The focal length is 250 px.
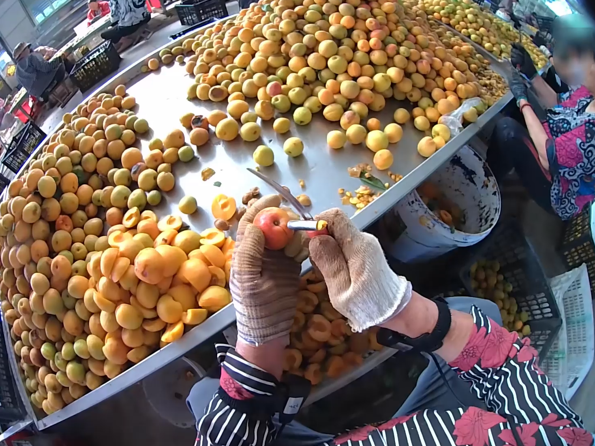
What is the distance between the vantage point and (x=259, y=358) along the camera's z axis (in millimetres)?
239

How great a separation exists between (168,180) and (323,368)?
551 mm

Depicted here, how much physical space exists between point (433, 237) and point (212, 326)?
52.8cm

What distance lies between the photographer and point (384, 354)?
47.2 cm

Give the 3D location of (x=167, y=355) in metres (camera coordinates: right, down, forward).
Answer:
(-0.208, 0.213, 0.319)

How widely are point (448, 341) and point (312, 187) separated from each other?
371mm

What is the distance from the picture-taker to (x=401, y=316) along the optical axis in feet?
0.767

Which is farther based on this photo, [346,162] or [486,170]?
[486,170]

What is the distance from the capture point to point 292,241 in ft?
0.881

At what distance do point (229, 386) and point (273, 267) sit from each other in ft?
0.476

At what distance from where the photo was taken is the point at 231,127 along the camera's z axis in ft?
1.696

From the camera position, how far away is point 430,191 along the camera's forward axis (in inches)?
30.03

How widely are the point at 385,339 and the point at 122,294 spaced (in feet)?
1.355

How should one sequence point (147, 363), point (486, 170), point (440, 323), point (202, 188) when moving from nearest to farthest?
point (440, 323) → point (147, 363) → point (202, 188) → point (486, 170)

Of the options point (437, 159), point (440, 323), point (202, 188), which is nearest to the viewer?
point (440, 323)

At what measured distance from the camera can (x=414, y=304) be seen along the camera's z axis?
24.2 centimetres

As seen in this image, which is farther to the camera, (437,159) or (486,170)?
(486,170)

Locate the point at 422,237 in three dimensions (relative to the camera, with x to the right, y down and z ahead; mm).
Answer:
(324, 33, 588)

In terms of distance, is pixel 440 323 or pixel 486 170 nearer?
pixel 440 323

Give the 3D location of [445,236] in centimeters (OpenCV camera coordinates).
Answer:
(35.4, 2.6, 51.9)

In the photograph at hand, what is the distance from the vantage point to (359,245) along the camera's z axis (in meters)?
0.226

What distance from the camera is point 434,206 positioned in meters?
0.701

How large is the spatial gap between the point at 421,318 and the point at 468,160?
0.636m
